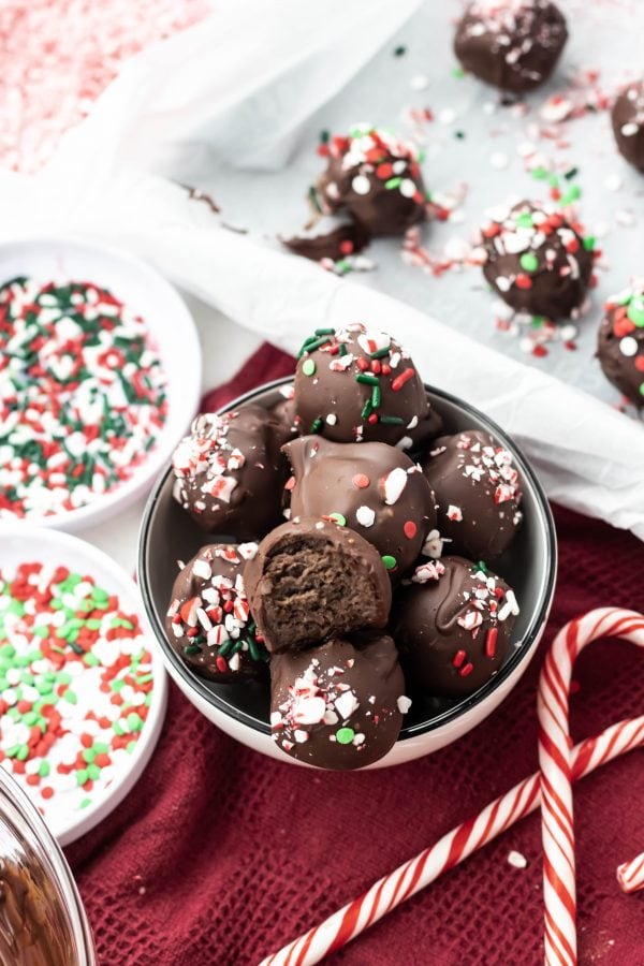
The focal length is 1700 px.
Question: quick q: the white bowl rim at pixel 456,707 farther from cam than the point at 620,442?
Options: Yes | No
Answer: No

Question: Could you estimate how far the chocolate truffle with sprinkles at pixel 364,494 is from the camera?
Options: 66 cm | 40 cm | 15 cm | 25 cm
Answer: 40 cm

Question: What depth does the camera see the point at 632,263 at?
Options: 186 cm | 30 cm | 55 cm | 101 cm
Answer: 55 cm

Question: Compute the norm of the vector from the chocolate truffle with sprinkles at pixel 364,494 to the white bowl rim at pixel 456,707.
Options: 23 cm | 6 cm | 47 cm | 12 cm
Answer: 6 cm

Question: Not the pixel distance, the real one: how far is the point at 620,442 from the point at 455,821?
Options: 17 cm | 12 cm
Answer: 12 cm

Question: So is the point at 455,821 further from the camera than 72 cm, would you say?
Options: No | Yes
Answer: No

